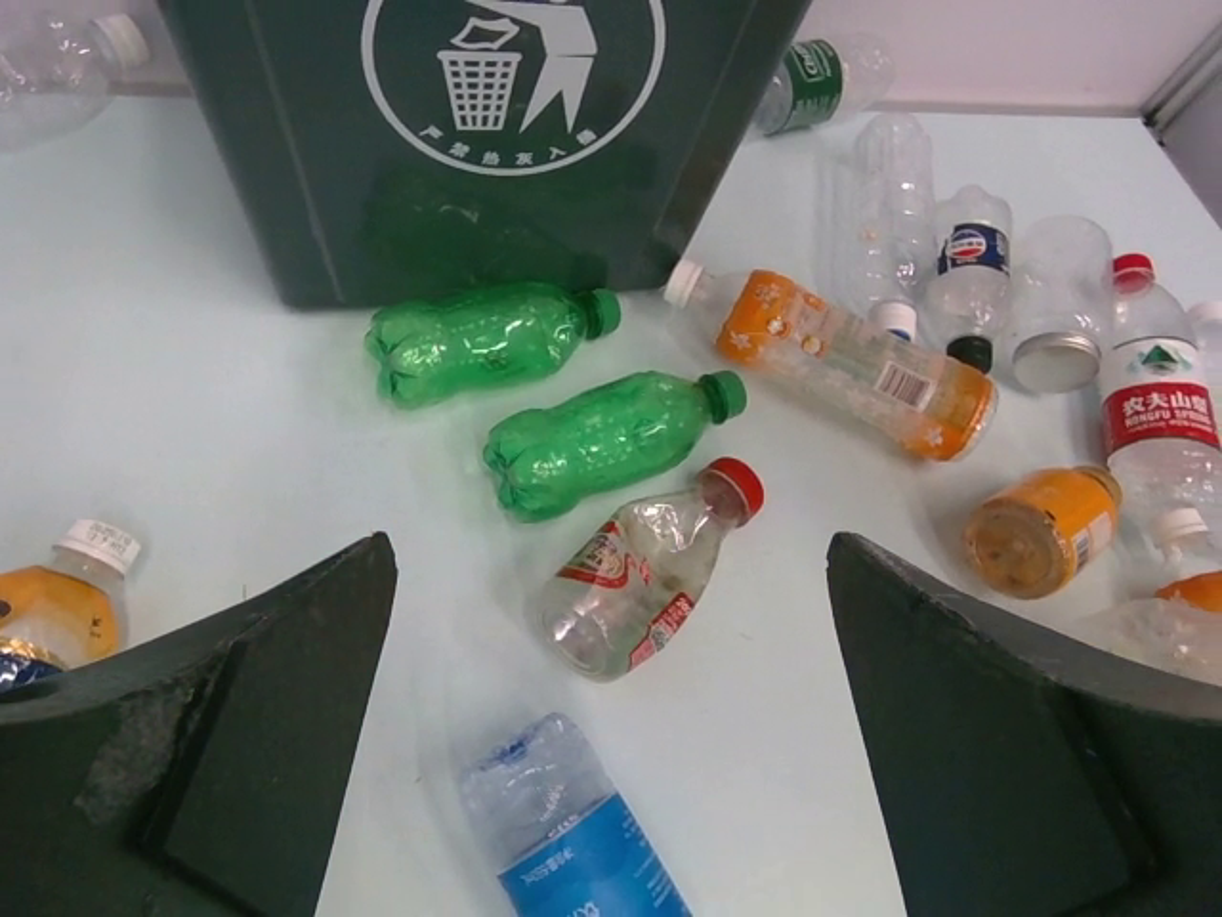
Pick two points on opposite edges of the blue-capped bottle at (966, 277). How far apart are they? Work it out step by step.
Physical size ≈ 4.9 cm
Opposite edges: (936, 273), (1008, 283)
Size in the image = √((1008 - 936)² + (283 - 273)²) = 73 px
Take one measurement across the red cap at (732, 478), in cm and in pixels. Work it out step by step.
Physical size ≈ 3.7 cm
Opposite edges: (717, 460), (759, 510)
Size in the image = √((759 - 717)² + (510 - 460)²) = 65 px
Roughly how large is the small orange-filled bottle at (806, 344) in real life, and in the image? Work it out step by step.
Physical size ≈ 21.8 cm
Opposite edges: (670, 278), (983, 430)
Size in the image = √((983 - 670)² + (430 - 278)²) = 348 px
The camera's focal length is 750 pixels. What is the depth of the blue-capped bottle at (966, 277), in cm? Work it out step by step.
Distance from the camera = focal length × physical size / size in the image = 750 × 4.9 / 73 = 50.3 cm
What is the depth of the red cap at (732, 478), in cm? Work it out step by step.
Distance from the camera = focal length × physical size / size in the image = 750 × 3.7 / 65 = 42.7 cm
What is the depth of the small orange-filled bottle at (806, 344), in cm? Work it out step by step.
Distance from the camera = focal length × physical size / size in the image = 750 × 21.8 / 348 = 47.0 cm
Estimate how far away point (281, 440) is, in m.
0.424
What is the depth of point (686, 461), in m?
0.470
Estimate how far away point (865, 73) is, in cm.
62.3
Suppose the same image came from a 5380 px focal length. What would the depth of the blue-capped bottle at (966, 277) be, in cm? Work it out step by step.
Distance from the camera = focal length × physical size / size in the image = 5380 × 4.9 / 73 = 361.1 cm
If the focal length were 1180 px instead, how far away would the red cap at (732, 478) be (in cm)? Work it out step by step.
Distance from the camera = focal length × physical size / size in the image = 1180 × 3.7 / 65 = 67.2 cm
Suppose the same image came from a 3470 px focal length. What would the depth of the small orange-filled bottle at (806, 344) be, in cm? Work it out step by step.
Distance from the camera = focal length × physical size / size in the image = 3470 × 21.8 / 348 = 217.4 cm
